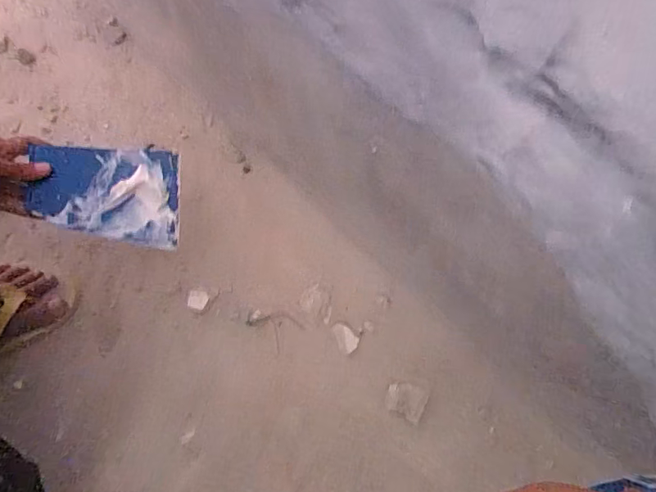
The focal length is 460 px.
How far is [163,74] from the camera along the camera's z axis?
0.657 metres

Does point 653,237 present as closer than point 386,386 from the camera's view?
Yes

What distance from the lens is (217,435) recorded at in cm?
50.0

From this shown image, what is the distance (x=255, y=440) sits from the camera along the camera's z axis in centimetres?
49.8

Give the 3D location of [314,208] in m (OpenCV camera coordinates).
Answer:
(-0.018, -0.047, 0.574)

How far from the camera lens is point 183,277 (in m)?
0.556

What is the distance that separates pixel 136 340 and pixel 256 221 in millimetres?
202

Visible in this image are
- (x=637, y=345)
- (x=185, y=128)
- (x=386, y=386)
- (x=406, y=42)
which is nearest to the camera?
(x=406, y=42)

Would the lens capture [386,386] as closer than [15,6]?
Yes

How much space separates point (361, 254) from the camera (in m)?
0.551

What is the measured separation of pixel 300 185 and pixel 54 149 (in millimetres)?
266

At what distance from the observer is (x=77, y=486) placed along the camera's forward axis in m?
0.458

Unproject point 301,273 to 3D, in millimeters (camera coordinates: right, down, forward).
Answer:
(-32, 34, 554)

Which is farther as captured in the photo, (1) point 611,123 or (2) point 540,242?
(2) point 540,242

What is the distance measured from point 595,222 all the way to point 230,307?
0.395 metres

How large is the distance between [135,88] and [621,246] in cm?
63.2

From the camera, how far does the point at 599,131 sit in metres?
0.225

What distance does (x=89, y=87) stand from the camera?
659mm

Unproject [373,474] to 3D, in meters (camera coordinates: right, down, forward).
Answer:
(0.047, 0.242, 0.485)

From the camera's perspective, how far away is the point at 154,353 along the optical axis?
0.525 m

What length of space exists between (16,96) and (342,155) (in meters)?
0.523

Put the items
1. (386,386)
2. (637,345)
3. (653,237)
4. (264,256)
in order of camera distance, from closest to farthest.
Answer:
(653,237) < (637,345) < (386,386) < (264,256)

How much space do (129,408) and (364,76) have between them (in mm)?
429
